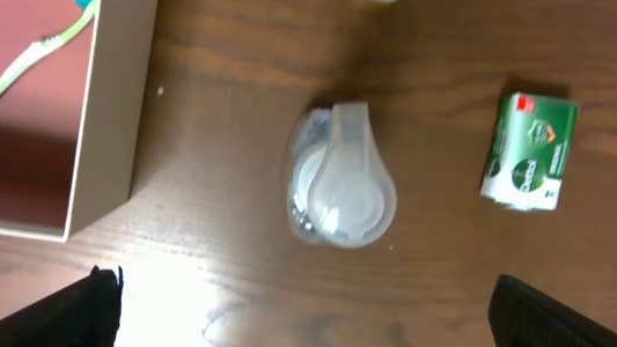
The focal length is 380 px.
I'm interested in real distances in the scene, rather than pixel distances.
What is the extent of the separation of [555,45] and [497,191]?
13.5 cm

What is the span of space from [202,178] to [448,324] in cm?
25.4

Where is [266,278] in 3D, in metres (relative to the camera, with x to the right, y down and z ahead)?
(-0.035, 0.089, 0.321)

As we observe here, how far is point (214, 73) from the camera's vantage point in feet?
0.958

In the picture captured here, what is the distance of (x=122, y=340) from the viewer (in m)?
0.318

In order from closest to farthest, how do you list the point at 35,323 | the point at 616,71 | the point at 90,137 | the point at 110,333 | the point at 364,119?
1. the point at 35,323
2. the point at 110,333
3. the point at 364,119
4. the point at 90,137
5. the point at 616,71

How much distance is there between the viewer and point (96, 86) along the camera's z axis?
20.4 centimetres

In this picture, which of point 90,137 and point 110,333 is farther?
point 90,137

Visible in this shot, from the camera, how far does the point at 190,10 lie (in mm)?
283

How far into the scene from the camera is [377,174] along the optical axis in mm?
146

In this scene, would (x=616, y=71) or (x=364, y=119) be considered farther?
(x=616, y=71)

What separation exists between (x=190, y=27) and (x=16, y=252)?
229 millimetres

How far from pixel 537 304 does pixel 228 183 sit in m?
0.255

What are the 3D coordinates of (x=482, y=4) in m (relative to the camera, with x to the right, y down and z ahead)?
(0.142, -0.139, 0.303)

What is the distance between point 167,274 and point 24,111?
0.551 feet

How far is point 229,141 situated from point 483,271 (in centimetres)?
25.0

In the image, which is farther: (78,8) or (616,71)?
(616,71)

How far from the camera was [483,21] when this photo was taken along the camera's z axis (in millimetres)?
306

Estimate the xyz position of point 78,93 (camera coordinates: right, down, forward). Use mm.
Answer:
(-176, -62, 282)

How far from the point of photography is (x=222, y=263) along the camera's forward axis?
316 mm

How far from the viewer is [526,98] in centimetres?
29.3

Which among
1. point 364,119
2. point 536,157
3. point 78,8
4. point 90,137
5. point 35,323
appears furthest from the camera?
point 536,157

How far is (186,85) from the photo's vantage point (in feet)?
0.956
